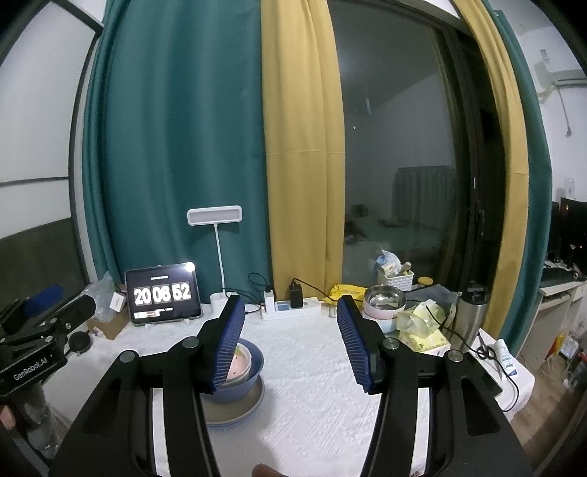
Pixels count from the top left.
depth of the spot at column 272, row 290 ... 76 cm
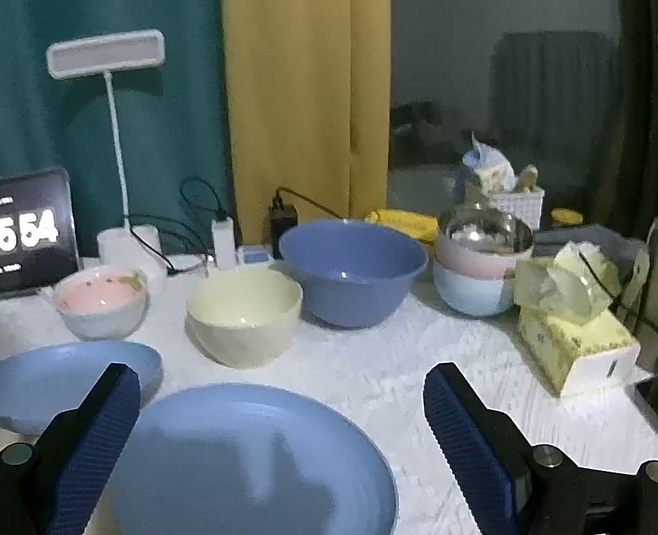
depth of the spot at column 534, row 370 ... 40 cm
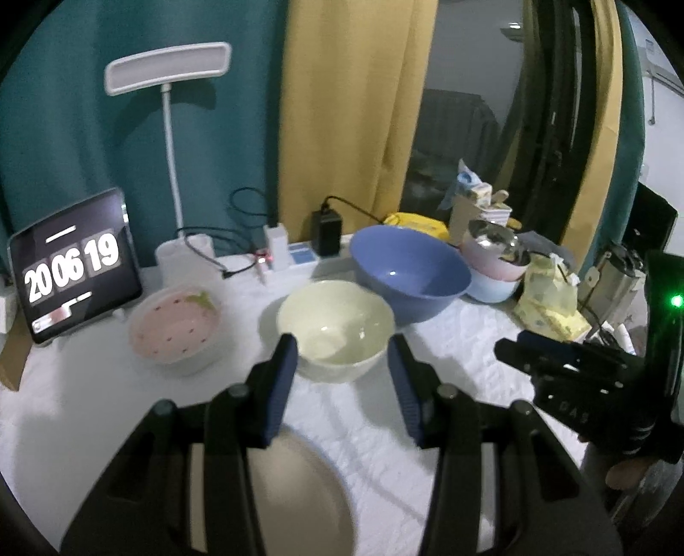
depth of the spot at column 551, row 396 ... 10 cm
